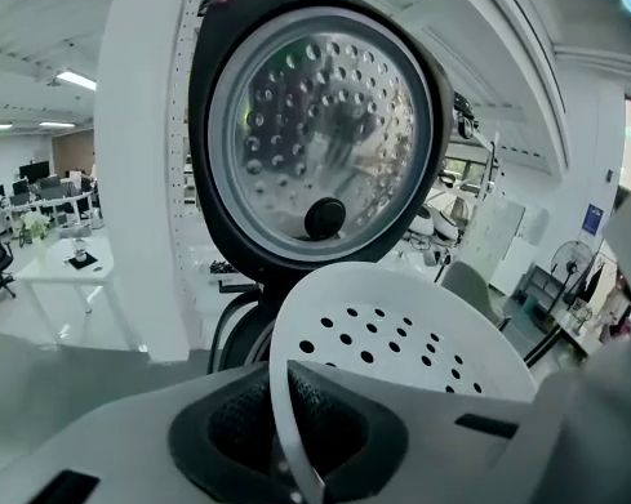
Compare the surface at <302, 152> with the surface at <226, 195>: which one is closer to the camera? surface at <226, 195>
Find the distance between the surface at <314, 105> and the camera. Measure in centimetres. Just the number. 13.7
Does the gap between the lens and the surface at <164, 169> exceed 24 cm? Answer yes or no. Yes
